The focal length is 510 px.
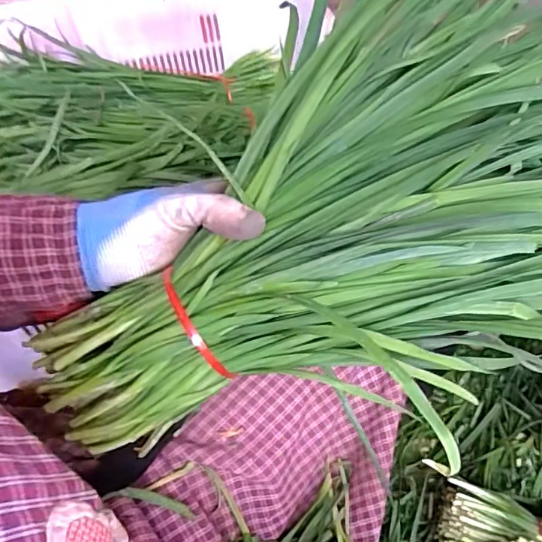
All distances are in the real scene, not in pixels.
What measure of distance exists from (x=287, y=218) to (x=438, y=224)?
0.096 meters

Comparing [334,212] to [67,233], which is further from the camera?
[67,233]

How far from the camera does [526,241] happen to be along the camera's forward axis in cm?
29.3

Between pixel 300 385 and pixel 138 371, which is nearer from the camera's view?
pixel 138 371

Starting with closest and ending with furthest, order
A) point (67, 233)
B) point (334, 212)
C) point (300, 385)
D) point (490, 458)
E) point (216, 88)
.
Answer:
1. point (334, 212)
2. point (67, 233)
3. point (300, 385)
4. point (490, 458)
5. point (216, 88)

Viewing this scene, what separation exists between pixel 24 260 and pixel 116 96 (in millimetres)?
518

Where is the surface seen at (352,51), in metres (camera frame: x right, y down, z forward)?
(0.054, -0.129, 0.335)

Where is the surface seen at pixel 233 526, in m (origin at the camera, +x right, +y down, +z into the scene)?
(-0.033, 0.236, 0.448)

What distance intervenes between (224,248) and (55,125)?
0.493 metres

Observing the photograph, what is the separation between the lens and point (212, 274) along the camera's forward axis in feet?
1.119

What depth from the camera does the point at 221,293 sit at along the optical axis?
338 millimetres

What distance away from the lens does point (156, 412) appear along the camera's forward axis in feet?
1.149

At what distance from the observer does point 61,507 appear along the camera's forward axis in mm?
248

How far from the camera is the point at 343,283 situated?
32.1 centimetres

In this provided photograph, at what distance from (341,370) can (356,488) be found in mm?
120

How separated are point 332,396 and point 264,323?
0.191 metres

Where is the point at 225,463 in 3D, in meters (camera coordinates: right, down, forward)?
(-0.037, 0.171, 0.438)

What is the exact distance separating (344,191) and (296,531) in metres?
0.329

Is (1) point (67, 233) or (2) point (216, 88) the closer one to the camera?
(1) point (67, 233)

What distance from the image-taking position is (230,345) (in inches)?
13.44

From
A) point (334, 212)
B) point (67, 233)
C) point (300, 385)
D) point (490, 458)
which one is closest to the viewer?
point (334, 212)

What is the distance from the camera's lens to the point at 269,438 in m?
0.461

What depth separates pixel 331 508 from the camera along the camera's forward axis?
0.474 metres
